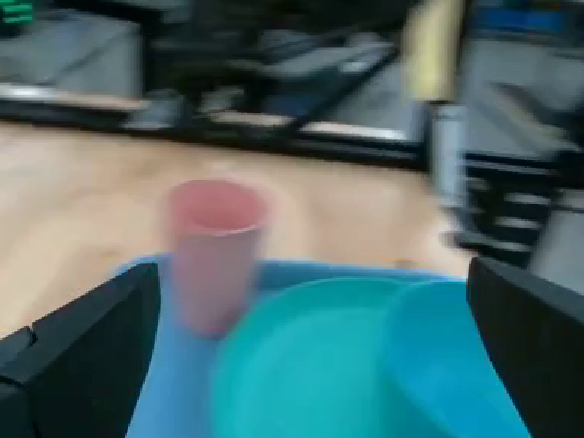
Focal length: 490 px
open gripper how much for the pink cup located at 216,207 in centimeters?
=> 6.3
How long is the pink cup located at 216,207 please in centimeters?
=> 11.9
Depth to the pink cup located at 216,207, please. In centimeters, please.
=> 38.6
